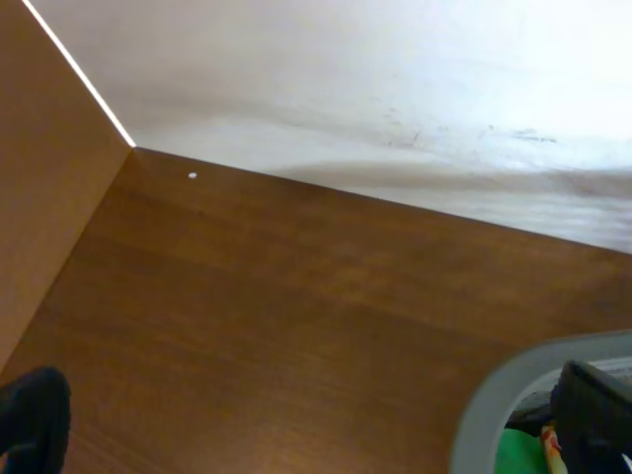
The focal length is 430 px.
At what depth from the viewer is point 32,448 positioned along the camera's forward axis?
86 mm

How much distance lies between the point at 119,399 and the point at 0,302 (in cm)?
17.6

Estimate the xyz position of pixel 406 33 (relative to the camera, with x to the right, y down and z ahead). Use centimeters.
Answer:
(7.3, -16.5, 34.2)

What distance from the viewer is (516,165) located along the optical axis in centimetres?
43.2

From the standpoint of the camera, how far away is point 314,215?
57.4 centimetres

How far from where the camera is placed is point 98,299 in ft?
1.81

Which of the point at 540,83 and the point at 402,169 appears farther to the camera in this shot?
the point at 402,169

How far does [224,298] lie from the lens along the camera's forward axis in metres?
0.54

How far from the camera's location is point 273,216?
1.901 ft

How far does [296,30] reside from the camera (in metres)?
0.38

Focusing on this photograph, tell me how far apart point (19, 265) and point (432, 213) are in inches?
19.97

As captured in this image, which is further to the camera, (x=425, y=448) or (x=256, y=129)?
(x=256, y=129)

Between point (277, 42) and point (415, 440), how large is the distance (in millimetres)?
420

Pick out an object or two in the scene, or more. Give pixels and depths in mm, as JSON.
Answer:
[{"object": "pale wall", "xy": [444, 91], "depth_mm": 380}]

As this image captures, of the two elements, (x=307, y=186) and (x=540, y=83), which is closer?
(x=540, y=83)

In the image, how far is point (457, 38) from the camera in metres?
0.33

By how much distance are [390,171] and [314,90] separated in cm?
14.1

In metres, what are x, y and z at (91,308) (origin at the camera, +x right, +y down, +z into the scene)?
(-0.280, 0.090, 0.547)
